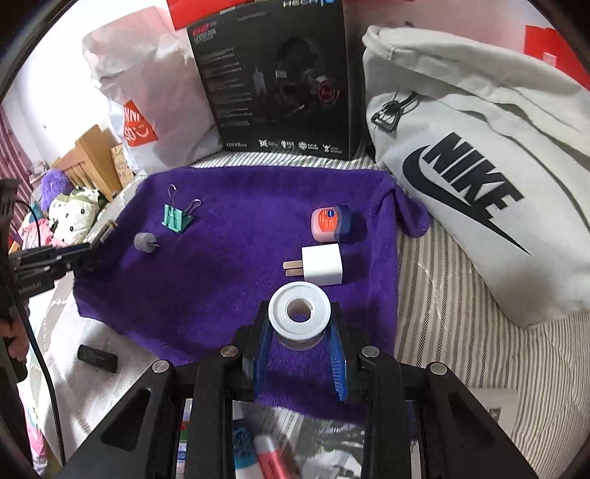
**Roughly how much farther back than the white charger near (319, 265) is the pink-lidded tin near (329, 221)?**
3.2cm.

**Roughly how much farther back than point (373, 215) is point (204, 77)?**
3.6cm.

**Roughly how much farther back than point (466, 275) is the green binder clip near (176, 217)?**
6.5cm.

**Roughly how much farther back than the small grey plug near (144, 243) is point (357, 140)?**
6.3cm.

**Roughly how much farther back than point (288, 290) is point (264, 87)?**
12.7cm.

**Guess how far the white tape roll near (299, 309) is from the lens.**
10.7cm.

**How much distance separates the camera from point (305, 210)?**
22.9cm.

